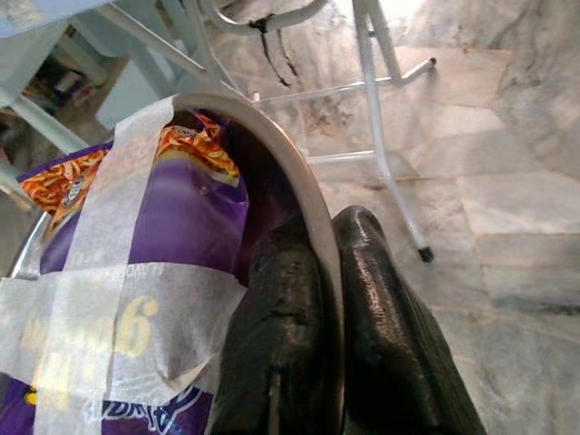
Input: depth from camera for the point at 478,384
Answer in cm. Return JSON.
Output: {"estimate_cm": 68.9}
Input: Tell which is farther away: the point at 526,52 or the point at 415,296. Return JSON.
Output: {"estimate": "point at 526,52"}
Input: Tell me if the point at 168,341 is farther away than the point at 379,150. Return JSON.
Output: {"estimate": false}
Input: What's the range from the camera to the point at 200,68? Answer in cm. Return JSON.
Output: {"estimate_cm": 77.5}
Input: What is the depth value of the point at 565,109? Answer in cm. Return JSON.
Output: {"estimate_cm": 89.4}
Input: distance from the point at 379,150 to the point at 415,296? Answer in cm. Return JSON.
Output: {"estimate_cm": 75.6}
